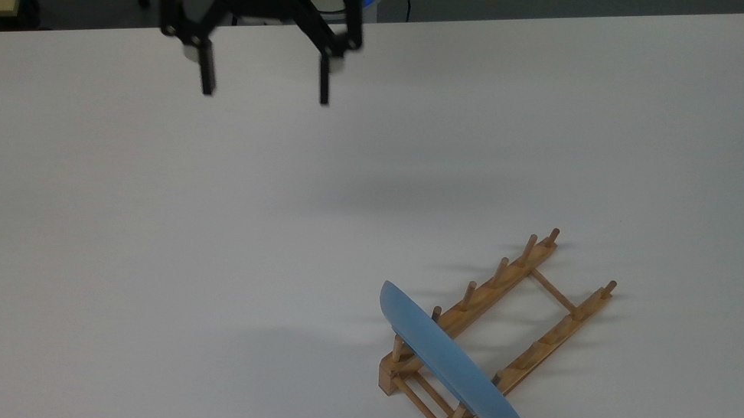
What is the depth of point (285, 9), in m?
0.498
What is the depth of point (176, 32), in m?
0.513
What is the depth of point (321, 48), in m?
0.519
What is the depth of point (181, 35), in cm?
52.0
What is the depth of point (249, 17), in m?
0.508
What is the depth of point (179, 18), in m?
0.510
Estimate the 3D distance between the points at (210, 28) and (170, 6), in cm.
3.2
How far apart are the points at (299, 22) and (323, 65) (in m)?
0.038
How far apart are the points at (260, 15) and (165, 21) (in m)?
0.071
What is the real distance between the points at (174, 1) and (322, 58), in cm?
11.5
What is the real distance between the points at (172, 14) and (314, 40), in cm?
10.6
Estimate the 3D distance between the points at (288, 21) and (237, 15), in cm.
3.8
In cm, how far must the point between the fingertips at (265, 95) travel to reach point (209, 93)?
4.5
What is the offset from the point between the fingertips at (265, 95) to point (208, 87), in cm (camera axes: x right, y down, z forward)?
-4.3, -0.3, -1.3
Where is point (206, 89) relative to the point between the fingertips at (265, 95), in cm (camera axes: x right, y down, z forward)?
-4.5, -0.1, -1.4
